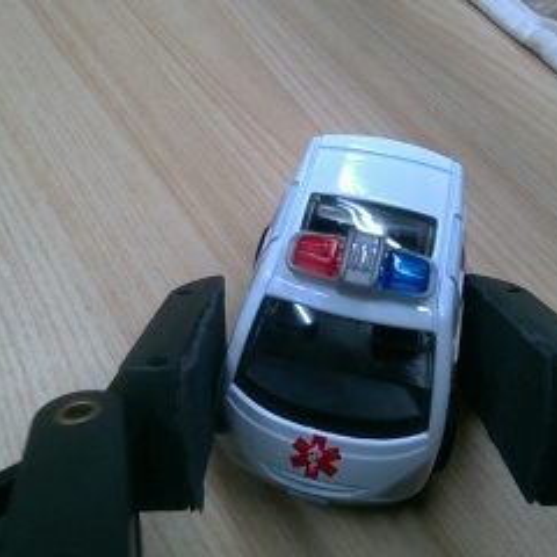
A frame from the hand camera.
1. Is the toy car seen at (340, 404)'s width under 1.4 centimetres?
Nope
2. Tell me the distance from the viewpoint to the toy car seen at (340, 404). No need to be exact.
8 centimetres
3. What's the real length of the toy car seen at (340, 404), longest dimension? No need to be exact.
6 centimetres
